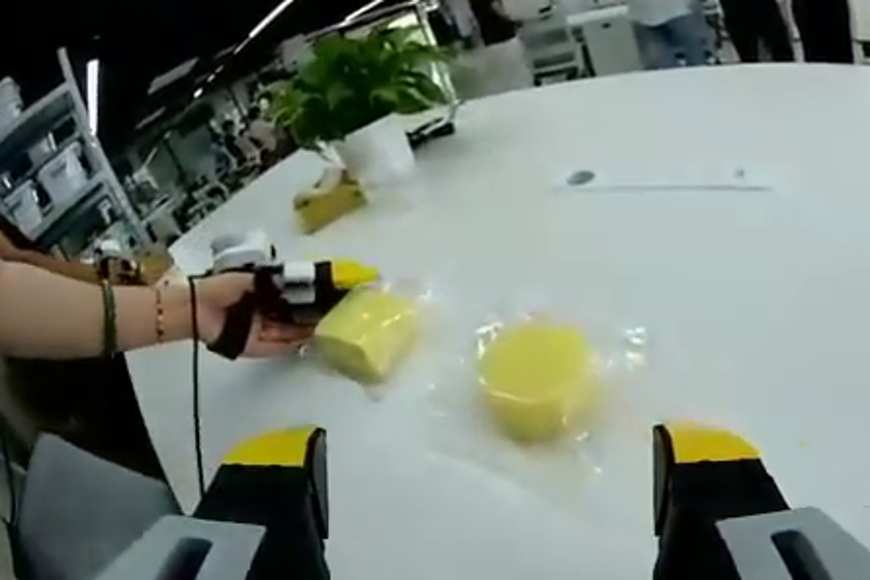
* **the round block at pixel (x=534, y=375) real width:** 7.4 centimeters
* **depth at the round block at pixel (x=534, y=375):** 25.2 centimeters
